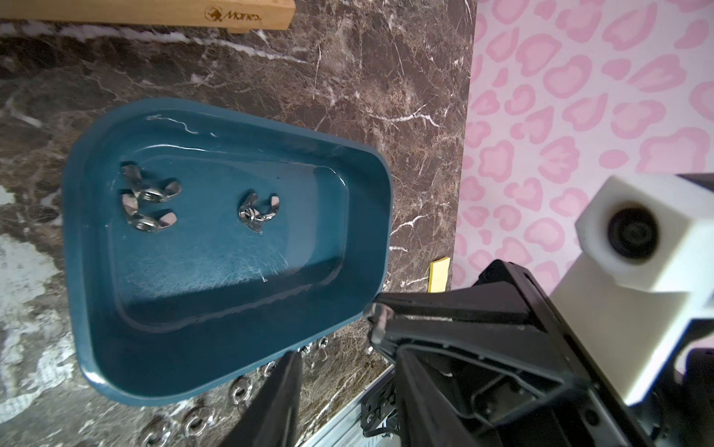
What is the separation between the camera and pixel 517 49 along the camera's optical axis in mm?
545

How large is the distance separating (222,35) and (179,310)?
206mm

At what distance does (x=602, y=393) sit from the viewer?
0.106 m

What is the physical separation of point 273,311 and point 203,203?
0.380ft

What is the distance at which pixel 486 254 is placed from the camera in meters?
0.651

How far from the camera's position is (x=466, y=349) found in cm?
10.9

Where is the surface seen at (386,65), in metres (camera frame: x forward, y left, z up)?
(0.339, -0.051, 0.201)

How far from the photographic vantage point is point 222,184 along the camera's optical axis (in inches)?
8.27

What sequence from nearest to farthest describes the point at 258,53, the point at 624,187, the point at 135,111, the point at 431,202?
the point at 624,187 < the point at 135,111 < the point at 258,53 < the point at 431,202

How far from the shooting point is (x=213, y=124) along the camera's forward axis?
158 millimetres

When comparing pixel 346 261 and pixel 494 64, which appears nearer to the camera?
pixel 346 261

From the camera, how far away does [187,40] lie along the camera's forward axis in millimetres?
182

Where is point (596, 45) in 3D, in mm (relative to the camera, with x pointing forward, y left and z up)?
(466, -464, 310)

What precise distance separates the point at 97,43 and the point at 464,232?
2.358ft

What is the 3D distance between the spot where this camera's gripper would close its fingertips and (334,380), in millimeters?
302

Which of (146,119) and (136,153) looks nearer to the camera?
(146,119)

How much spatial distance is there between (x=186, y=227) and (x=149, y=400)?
10.7 cm

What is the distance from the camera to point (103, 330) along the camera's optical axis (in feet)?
0.476

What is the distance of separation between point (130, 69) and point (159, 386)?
0.617 feet

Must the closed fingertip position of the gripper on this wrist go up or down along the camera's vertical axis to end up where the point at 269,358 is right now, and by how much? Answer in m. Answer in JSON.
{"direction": "down", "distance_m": 0.047}

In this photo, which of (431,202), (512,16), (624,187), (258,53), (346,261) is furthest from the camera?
(512,16)

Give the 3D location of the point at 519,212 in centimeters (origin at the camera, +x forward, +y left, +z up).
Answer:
(58.7, -40.3, 2.2)

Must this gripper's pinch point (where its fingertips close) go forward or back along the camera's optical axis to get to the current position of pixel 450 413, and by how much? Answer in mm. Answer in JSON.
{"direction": "back", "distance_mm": 31}

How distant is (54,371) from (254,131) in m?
0.191

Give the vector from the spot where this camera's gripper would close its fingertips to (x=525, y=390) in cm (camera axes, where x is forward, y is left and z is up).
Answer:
(1.4, -7.8, -1.8)

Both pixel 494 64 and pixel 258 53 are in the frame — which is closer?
pixel 258 53

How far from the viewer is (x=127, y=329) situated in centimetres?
17.2
